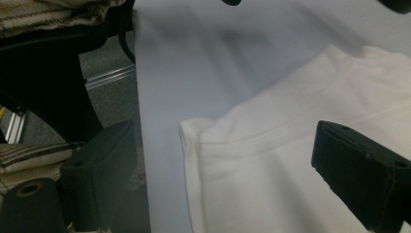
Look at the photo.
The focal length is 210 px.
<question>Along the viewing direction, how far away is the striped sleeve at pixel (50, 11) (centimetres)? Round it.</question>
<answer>around 19 cm</answer>
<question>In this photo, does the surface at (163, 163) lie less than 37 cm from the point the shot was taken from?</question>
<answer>yes</answer>
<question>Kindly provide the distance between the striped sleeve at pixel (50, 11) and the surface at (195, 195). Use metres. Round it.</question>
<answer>around 0.21 m</answer>
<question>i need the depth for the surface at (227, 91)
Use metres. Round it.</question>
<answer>around 0.18 m</answer>
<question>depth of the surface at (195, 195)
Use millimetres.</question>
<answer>around 135 mm</answer>
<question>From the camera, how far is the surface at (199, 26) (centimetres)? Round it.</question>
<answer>around 24 cm</answer>
